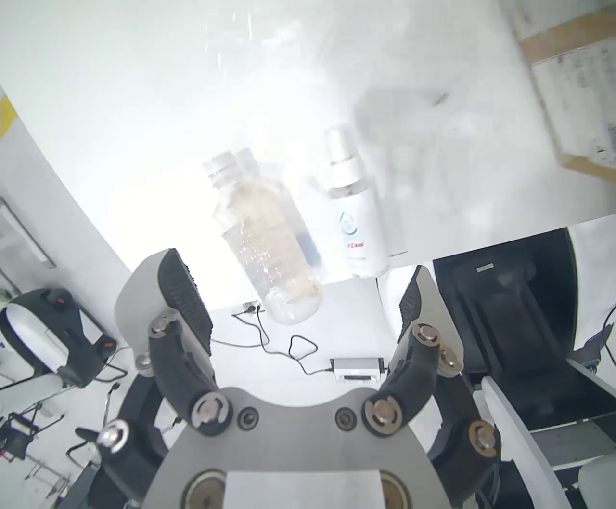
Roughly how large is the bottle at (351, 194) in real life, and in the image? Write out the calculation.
True span ~ 13.9 cm
Endpoints: (332, 128), (376, 276)
Span in the image = sqrt((376 - 332)**2 + (276 - 128)**2) = 154 px
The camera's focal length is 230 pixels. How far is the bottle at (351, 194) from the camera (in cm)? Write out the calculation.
Depth = focal length * true span / span in the image = 230 * 13.9 / 154 = 20.8 cm
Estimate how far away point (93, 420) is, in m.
2.108
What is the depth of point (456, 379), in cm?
8.1
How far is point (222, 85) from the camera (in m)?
0.199
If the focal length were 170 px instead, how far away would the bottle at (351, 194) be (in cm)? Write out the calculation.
Depth = focal length * true span / span in the image = 170 * 13.9 / 154 = 15.3 cm
